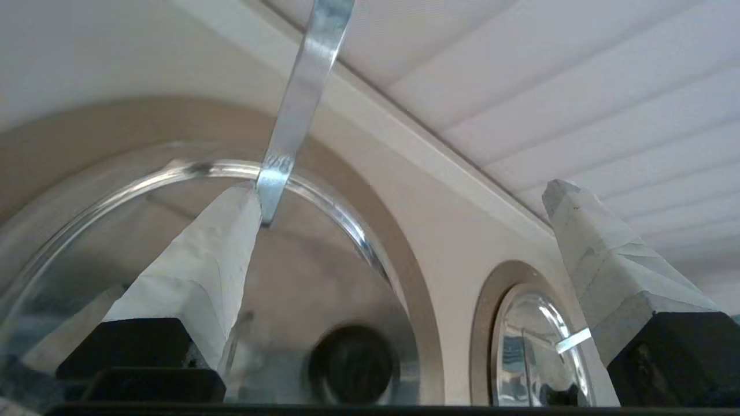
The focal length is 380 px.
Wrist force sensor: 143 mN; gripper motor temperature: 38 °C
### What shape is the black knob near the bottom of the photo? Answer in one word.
Round

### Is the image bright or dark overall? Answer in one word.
Bright

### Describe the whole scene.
Two shiny metal lids, one larger and one smaller, sit against a cream-coloured surface, next to a white panel with parallel grooves. Two gripper fingers wrapped in white material reach in from the lower left and right. A flat metal strip extends down from the top to the rim of the larger lid.

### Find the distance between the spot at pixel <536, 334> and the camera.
Looks like 17.7 inches.

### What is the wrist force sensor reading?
The wrist force sensor reads 143 mN.

